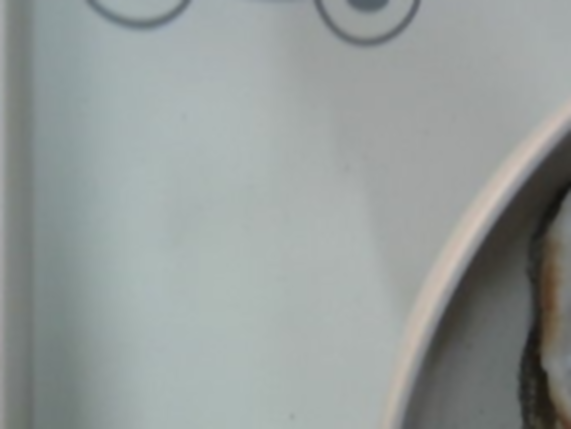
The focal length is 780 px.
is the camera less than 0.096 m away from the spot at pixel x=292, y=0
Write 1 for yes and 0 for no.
0

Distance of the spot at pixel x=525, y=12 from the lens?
0.250 m

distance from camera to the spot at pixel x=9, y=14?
0.213 m

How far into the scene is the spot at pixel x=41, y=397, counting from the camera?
0.229 m

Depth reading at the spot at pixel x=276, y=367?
0.246 m

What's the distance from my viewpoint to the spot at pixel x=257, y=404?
0.246 m

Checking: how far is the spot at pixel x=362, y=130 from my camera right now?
0.243 m

